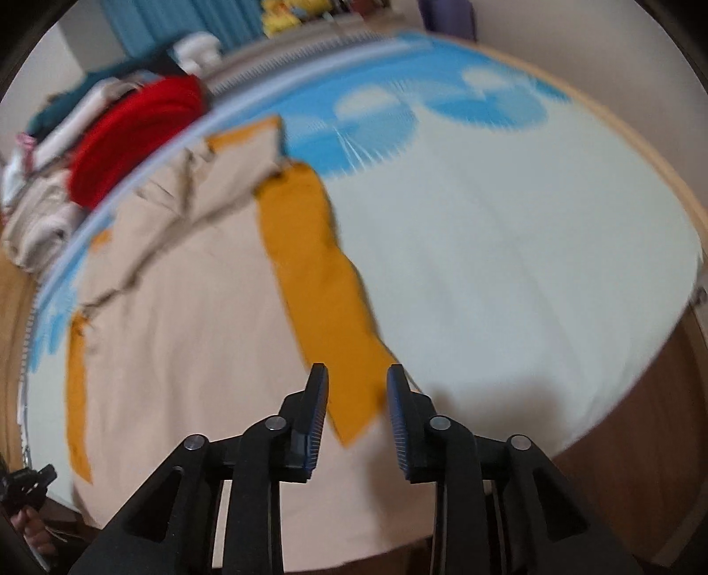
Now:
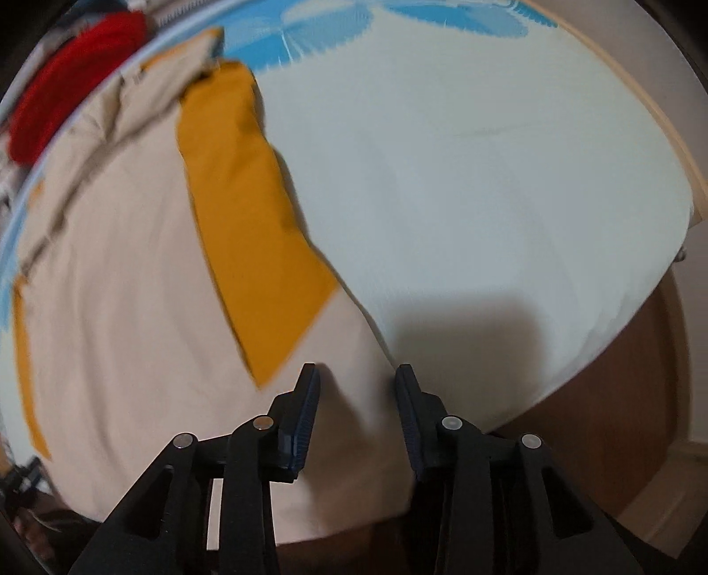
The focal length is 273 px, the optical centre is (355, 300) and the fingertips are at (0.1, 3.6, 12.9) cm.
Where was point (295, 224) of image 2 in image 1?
[373, 330]
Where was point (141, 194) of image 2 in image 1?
[230, 281]
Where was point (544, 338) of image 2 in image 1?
[556, 407]
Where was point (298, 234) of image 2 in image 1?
[375, 338]
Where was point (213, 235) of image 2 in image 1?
[307, 333]
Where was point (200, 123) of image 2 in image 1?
[281, 224]
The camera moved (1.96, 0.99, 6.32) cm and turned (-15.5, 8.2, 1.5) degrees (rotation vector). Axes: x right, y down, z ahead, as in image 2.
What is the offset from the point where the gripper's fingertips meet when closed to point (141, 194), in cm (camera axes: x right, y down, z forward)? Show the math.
In image 1: (230, 281)
Lens distortion: too large to triangulate
Depth ≈ 18.1 cm
Right of the camera ≈ -19.8 cm
Down from the camera ≈ -9.8 cm
Offset = (right, down, depth) − fingertips = (-19.8, -9.8, 18.1) − (0.1, 3.6, 12.9) = (-19.9, -13.4, 5.2) cm
Would closing now pinch that exact spot? no
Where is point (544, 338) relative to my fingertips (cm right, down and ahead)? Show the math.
In image 1: (556, 407)
Lens distortion: too large to triangulate
Depth ≈ 14.1 cm
Right of the camera ≈ 12.0 cm
Down from the camera ≈ 2.4 cm
Offset = (right, down, depth) − fingertips = (12.0, 2.4, 14.1) − (0.1, 3.6, 12.9) = (11.9, -1.2, 1.2) cm
Would closing now pinch that exact spot? no
